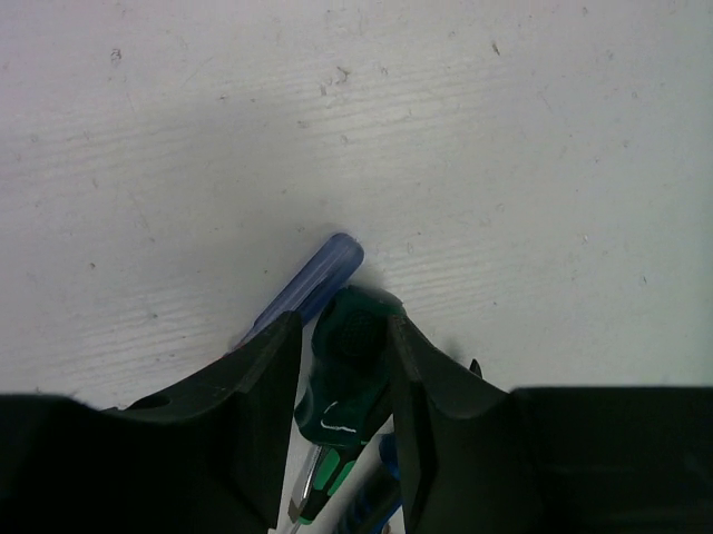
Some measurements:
Estimate the camera's range to pixel [167, 201]. A rough figure will do. Spell it out. fifteen centimetres
Is pixel [233, 27] nearer the camera than pixel [116, 362], or is it the reverse? pixel [233, 27]
Estimate, in the real 3D scene, the distance from pixel [135, 274] to pixel [162, 162]. A rough figure will do. Spell it out. four centimetres
Could you check if pixel [425, 67] is closer to the camera than 30 centimetres? Answer yes or no. yes
What's the z-distance of pixel [162, 162] from the camera? A rough figure will do. Spell it out. fourteen centimetres
